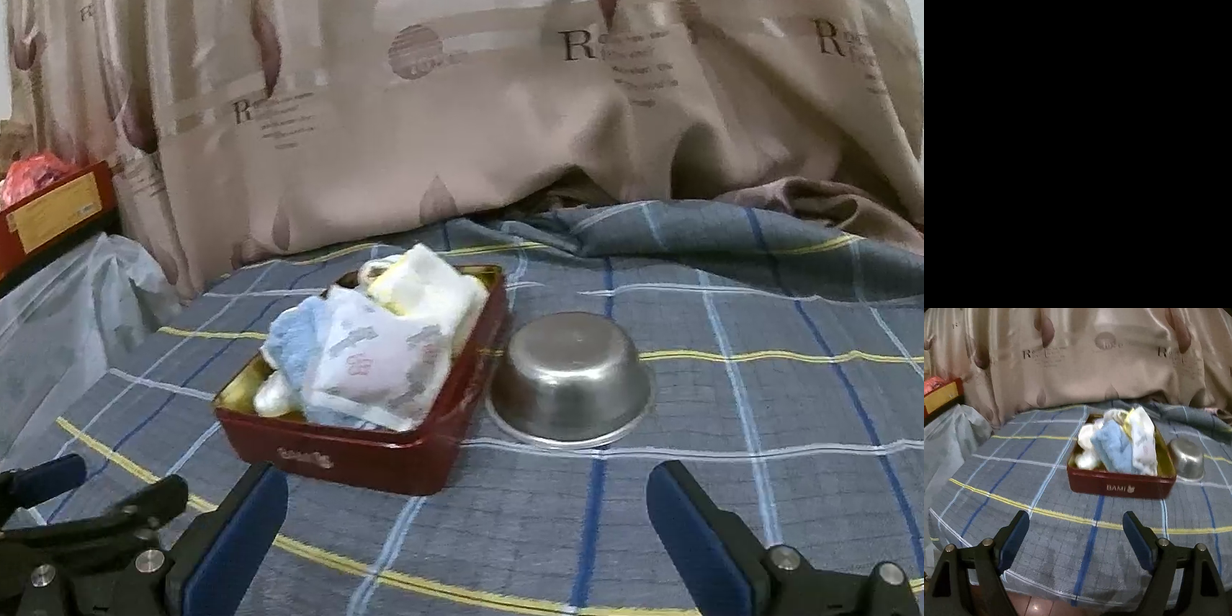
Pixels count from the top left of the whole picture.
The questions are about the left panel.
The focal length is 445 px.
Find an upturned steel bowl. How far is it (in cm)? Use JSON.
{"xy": [572, 383], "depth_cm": 27.3}
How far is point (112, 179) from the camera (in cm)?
75.7
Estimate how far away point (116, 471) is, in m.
0.295
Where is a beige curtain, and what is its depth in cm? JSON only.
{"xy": [470, 65], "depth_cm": 49.0}
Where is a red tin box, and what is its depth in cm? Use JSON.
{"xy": [356, 461], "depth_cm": 25.4}
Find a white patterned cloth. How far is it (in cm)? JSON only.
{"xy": [377, 372], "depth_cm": 27.5}
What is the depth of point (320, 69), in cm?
49.3
